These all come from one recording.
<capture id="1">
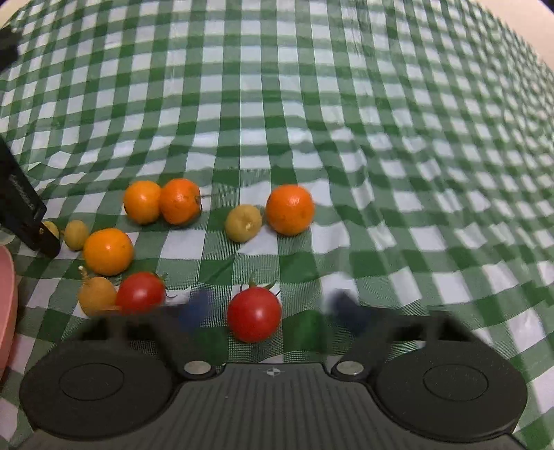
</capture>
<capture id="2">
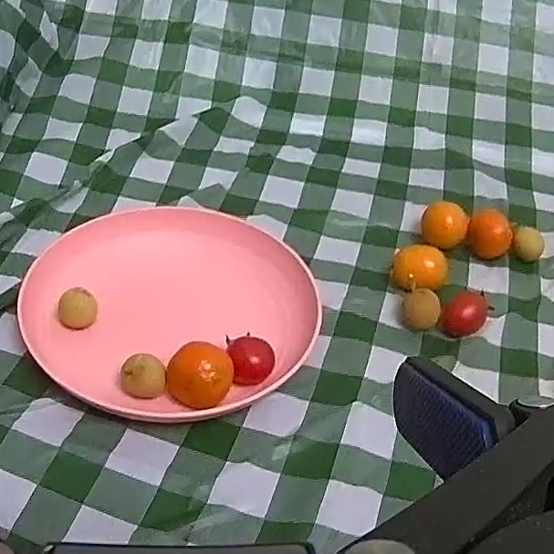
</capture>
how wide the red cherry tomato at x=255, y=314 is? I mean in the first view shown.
approx. 29 millimeters
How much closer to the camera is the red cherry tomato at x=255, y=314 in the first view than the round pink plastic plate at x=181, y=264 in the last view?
369 millimeters
